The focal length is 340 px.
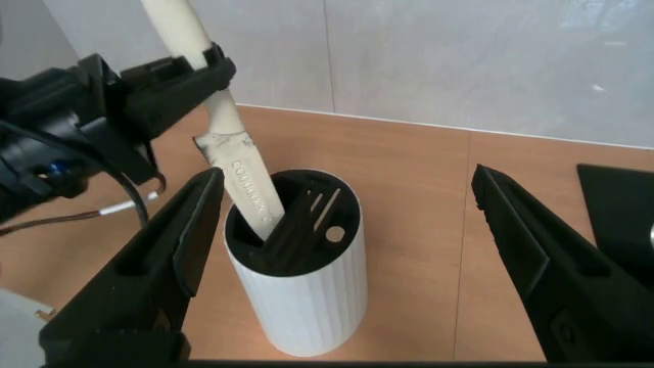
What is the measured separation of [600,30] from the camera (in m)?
0.521

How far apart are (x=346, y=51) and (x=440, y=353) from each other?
57.2cm

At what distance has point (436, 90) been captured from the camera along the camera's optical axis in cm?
68.5

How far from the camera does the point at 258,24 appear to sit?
2.364ft

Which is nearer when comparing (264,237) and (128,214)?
(264,237)

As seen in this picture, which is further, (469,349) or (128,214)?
(128,214)

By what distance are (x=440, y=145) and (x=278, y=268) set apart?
51.3 centimetres

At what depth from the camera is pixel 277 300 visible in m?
0.346

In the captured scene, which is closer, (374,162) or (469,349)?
(469,349)

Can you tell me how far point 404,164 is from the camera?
70.6cm

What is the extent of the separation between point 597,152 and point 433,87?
339 millimetres

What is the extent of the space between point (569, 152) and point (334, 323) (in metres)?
0.579

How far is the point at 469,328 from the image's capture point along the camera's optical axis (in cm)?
45.4

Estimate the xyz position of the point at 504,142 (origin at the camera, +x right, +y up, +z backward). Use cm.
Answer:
(37.0, 8.6, -69.1)

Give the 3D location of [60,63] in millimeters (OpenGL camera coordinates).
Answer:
(-734, 334, -920)

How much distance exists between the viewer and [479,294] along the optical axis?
48.7 centimetres

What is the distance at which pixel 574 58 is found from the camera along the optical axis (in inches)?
22.02
